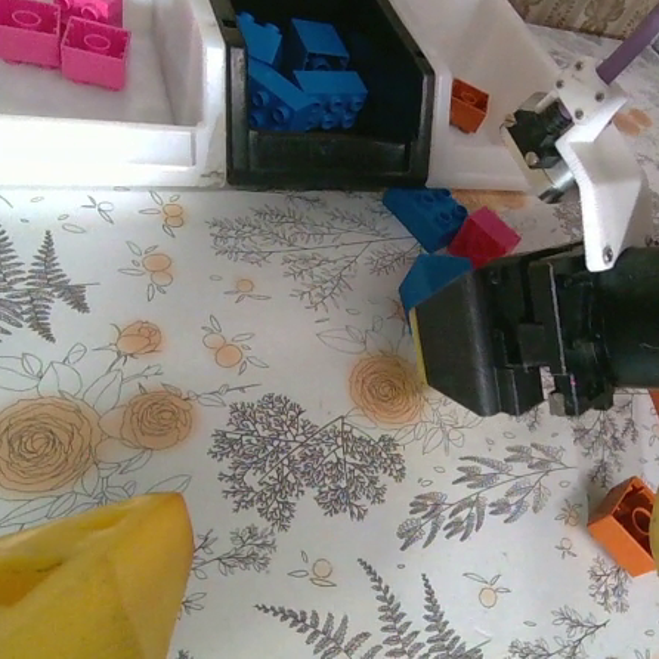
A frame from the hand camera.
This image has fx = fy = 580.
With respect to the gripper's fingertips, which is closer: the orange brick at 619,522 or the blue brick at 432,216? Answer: The orange brick
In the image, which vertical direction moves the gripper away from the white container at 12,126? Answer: Down
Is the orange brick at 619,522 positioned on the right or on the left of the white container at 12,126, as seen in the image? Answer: Right
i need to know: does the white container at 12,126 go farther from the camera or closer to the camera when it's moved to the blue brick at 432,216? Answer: Farther
